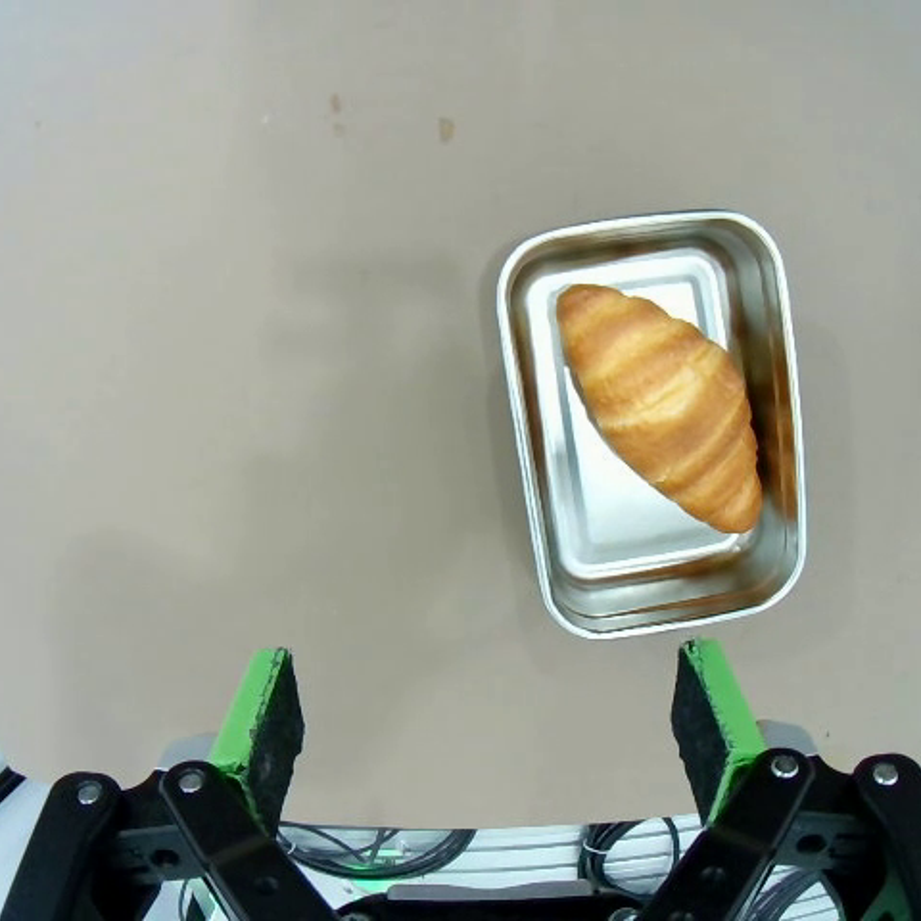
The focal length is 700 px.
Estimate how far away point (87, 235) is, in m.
0.338
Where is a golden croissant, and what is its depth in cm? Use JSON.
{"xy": [662, 392], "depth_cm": 29.3}
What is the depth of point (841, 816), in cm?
8.4
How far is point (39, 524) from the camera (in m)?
0.379
